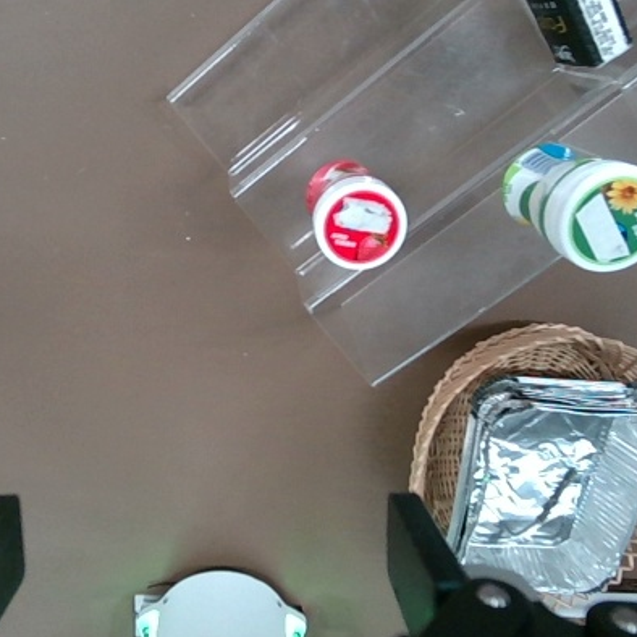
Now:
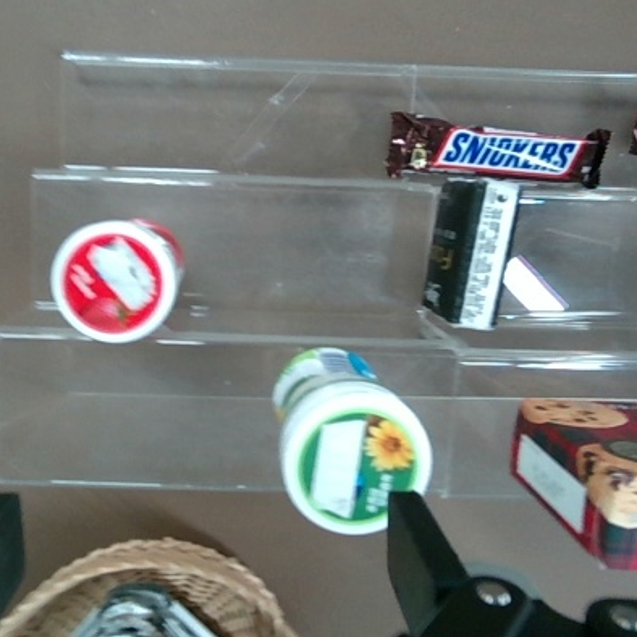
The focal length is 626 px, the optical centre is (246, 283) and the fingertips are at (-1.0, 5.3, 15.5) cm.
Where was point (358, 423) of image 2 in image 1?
[597, 197]
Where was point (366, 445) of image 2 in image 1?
[611, 205]
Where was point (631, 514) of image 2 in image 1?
out of view
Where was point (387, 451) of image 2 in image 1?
[628, 199]
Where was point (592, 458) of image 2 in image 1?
out of view
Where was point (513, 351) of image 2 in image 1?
out of view
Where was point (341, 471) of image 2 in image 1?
[606, 231]
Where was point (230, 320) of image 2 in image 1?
[434, 185]
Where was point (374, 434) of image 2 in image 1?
[612, 195]
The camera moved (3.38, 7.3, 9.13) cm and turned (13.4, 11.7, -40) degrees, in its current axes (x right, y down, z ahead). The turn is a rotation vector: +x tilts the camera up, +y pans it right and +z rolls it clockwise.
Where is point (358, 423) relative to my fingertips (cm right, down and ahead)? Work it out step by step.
In image 1: (597, 197)
Lens distortion: small
Without the rotation = (597, 197) rotated by (-13.4, -11.7, 40) degrees = (389, 526)
Disparity in y = 526 − 423 = 103 px
Pixels from centre = 526 − 283 = 243 px
Depth = (focal length × move down − pixels from centre × move ahead) / disparity = (626 × 7.3 − 243 × 9.13) / 103 = (4569.8 − 2218.59) / 103 = 2351.21 / 103 = 22.8 cm
Right of the camera = (x − centre x) × depth / focal length = (358 − 246) × 22.8 / 626 = 4.1 cm
Down from the camera = (y − centre y) × depth / focal length = (423 − 283) × 22.8 / 626 = 5.1 cm
Offset = (right, down, depth) − fingertips = (4.1, 5.1, 22.8) − (-1.0, 5.3, 15.5) = (5.1, -0.2, 7.3) cm
Is that point where the fingertips would close? no
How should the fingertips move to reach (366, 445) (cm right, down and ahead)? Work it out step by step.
In image 1: (611, 205)
Lens distortion: small
Without the rotation = (611, 205) rotated by (-13.4, -11.7, 40) degrees = (395, 541)
Disparity in y = 541 − 445 = 96 px
Pixels from centre = 541 − 283 = 258 px
Depth = (focal length × move down − pixels from centre × move ahead) / disparity = (626 × 7.3 − 258 × 9.13) / 96 = (4569.8 − 2355.54) / 96 = 2214.26 / 96 = 23.1 cm
Right of the camera = (x − centre x) × depth / focal length = (366 − 246) × 23.1 / 626 = 4.4 cm
Down from the camera = (y − centre y) × depth / focal length = (445 − 283) × 23.1 / 626 = 6.0 cm
Offset = (right, down, depth) − fingertips = (4.4, 6.0, 23.1) − (-1.0, 5.3, 15.5) = (5.4, 0.7, 7.6) cm
Is that point where the fingertips would close? no
